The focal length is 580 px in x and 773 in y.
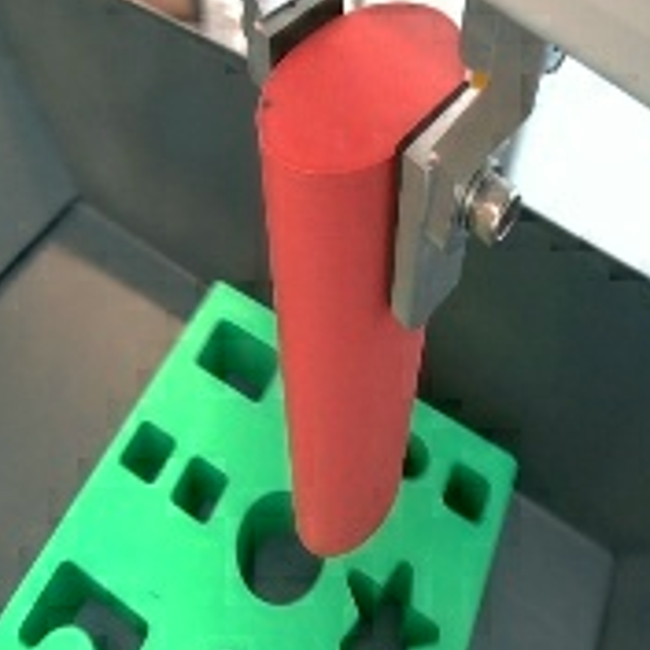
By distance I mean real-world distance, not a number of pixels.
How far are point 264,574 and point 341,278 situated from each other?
273 millimetres

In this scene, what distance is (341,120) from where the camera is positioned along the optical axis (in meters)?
0.12

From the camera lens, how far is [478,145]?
115mm

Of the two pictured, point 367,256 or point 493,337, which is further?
point 493,337

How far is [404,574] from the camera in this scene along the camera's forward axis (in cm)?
33.9

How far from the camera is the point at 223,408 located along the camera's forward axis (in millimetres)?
375

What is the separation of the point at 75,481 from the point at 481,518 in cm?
27.4

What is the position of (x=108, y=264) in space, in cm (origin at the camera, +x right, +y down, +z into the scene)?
(-18.3, -3.9, 49.0)

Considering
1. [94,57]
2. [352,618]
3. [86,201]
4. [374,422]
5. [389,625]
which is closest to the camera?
[374,422]

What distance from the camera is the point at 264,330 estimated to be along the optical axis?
1.328ft

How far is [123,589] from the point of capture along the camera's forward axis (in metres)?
0.32

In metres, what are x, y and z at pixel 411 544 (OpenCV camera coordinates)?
(0.051, 0.098, 0.338)

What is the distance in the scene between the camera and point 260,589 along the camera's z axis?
14.49 inches

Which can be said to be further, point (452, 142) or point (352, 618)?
point (352, 618)

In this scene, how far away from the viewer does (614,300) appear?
32.4cm

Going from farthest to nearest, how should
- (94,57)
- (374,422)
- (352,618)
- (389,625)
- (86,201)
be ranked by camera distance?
(86,201) > (94,57) > (389,625) > (352,618) > (374,422)

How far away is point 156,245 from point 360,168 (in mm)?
408

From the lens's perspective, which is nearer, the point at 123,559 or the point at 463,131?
the point at 463,131

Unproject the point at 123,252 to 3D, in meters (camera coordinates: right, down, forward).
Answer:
(-0.172, -0.046, 0.496)

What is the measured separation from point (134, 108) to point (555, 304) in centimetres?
32.5

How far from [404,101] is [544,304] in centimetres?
25.5

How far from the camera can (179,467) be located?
1.161 feet

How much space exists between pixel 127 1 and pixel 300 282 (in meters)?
0.34
